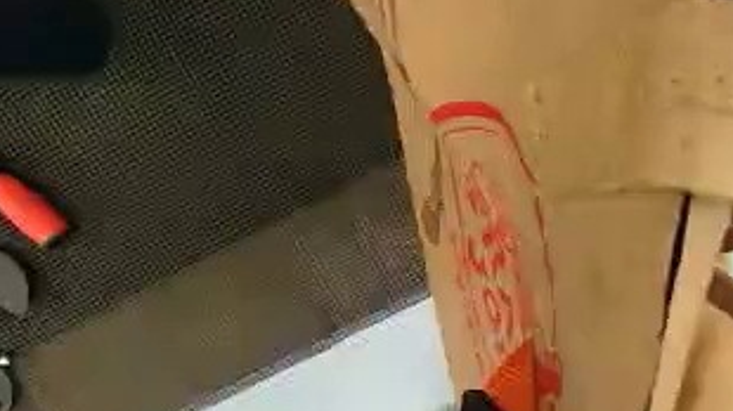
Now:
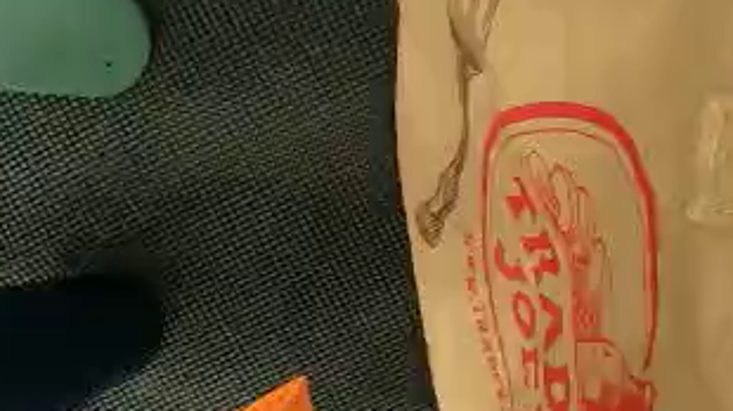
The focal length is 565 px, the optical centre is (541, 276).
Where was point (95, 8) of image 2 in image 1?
out of view
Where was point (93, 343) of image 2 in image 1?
[51, 7]
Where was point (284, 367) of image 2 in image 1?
[217, 79]
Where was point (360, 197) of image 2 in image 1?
out of view
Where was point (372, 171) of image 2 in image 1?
out of view
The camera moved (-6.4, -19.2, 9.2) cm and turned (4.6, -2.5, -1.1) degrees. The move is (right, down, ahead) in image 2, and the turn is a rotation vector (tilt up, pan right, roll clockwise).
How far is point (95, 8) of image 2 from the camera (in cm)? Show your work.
Same point in image 1: out of view, so can't triangulate
Depth ≈ 28.2 cm
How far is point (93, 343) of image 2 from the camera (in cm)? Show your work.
Same point in image 1: (51, 7)
Lens distortion: too large to triangulate
Depth ≈ 30.2 cm
